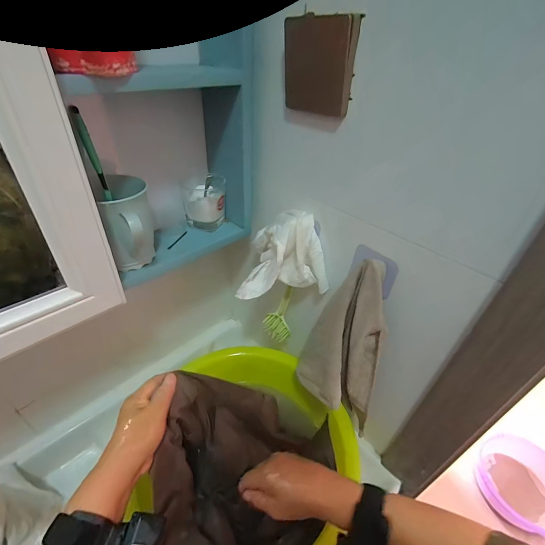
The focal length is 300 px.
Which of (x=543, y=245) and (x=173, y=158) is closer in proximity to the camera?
(x=543, y=245)

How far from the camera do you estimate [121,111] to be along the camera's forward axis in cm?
44.9

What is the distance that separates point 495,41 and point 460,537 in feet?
2.040

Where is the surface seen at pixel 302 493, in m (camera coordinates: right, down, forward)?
(0.034, 0.248, 0.335)

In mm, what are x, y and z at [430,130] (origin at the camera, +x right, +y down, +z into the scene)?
(305, -275, 581)

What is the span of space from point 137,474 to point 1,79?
1.182 feet

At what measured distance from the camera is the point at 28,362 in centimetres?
51.2

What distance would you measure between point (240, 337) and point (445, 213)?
1.661 ft

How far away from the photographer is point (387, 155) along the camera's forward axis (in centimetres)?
67.8

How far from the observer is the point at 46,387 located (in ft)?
1.750

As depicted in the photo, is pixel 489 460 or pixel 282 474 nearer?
pixel 282 474

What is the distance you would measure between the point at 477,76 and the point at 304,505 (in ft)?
2.143

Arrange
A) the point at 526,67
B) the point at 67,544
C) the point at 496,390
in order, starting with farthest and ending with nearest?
1. the point at 526,67
2. the point at 496,390
3. the point at 67,544

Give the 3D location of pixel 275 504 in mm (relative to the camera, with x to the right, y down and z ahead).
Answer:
(3, 265, 343)

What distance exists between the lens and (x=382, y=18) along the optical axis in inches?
23.18

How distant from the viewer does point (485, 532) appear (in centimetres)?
27.8

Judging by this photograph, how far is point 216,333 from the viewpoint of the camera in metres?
0.720

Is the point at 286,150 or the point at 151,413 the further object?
the point at 286,150

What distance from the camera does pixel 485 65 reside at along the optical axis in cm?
46.3

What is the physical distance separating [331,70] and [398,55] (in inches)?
15.66

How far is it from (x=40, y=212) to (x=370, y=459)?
608 mm

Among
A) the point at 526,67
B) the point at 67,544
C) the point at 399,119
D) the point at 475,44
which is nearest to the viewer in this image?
the point at 67,544

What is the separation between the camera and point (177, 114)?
48.1 cm
